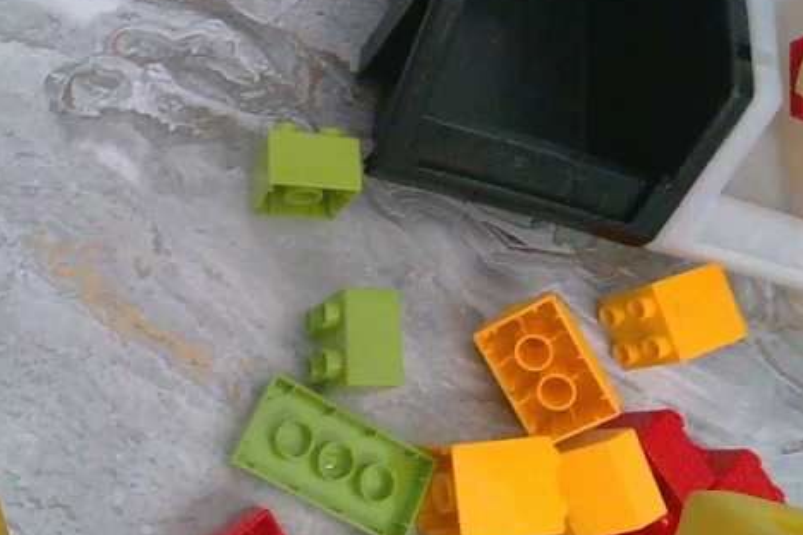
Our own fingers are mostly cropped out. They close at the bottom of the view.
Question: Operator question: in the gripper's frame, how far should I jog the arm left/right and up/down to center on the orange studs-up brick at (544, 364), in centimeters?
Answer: To line the gripper up with the orange studs-up brick at (544, 364) in its own frame, it should move 7.3 centimeters to the right and 5.9 centimeters down.

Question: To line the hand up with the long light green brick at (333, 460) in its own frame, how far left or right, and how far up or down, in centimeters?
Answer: It's 0.2 centimeters to the left and 8.0 centimeters down.

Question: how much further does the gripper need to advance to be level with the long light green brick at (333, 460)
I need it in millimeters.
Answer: Roughly 107 millimeters ahead of the tips.

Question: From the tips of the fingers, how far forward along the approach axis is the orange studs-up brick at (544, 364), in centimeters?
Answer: Approx. 13.4 centimeters.

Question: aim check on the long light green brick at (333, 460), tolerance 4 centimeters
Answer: No

